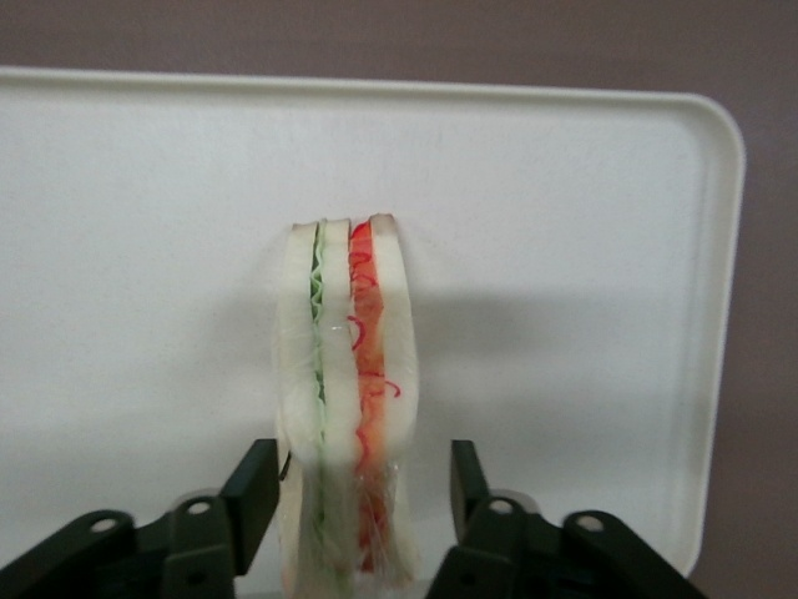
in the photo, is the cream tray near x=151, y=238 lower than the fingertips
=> No
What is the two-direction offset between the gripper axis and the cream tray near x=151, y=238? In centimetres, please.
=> Left 10 centimetres and up 7 centimetres
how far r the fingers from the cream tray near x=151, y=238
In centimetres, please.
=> 14 centimetres
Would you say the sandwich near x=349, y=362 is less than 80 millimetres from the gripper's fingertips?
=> Yes
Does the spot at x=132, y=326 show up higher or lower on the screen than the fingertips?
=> Higher
